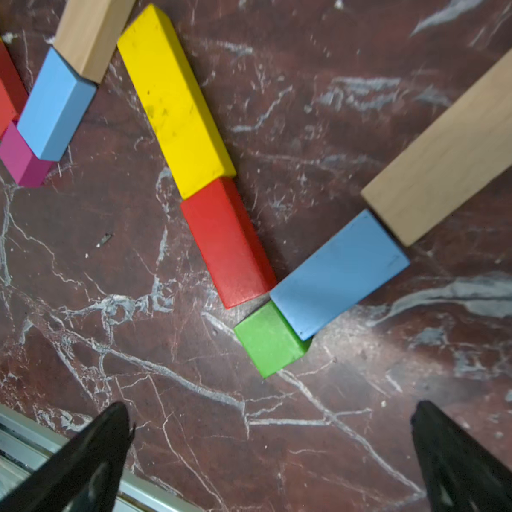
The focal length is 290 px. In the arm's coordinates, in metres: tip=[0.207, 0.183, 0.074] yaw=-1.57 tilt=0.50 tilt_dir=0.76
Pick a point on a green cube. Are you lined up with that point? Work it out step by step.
Green cube: at (270, 336)
Spot straight below the gripper: (308, 348)
Gap right in the image ~ -0.020 m
Gap up in the image ~ 0.004 m
Image right, in the arm's axes = (cos(yaw), sin(yaw)) = (cos(-1.57), sin(-1.57)) = (0.001, -1.000)
Image up, in the arm's axes = (-sin(yaw), cos(yaw)) = (1.000, 0.001)
Move = gap right * image right + gap up * image up = -0.020 * (0.001, -1.000) + 0.004 * (1.000, 0.001) = (0.004, 0.020) m
Target = tip + move = (0.207, 0.183) + (0.004, 0.020) = (0.211, 0.203) m
Length of the move = sqrt(0.004**2 + 0.020**2) = 0.02040 m
Lined up (within 0.02 m)? 0.02040 >= 0.02, so no
